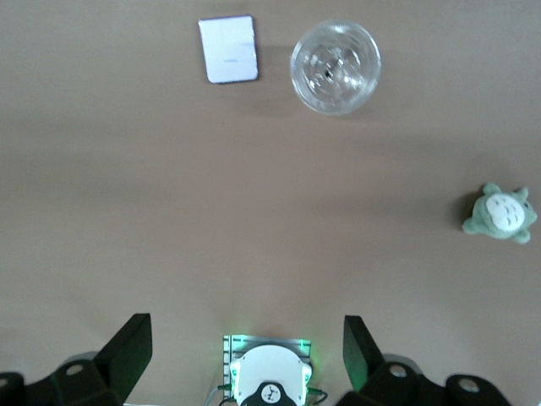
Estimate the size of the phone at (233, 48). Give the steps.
Physical size ≈ 7.9 cm
Edge pixels: (202, 52), (255, 47)
Size in the image = √((255 − 202)² + (52 − 47)²) = 53 px
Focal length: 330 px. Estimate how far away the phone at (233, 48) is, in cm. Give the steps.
Distance = focal length × physical size ÷ size in the image = 330 × 7.9 ÷ 53 = 49.2 cm
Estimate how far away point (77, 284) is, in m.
0.683
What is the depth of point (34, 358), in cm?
78.0
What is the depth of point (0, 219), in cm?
62.1
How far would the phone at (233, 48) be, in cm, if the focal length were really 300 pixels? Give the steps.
Distance = focal length × physical size ÷ size in the image = 300 × 7.9 ÷ 53 = 44.7 cm
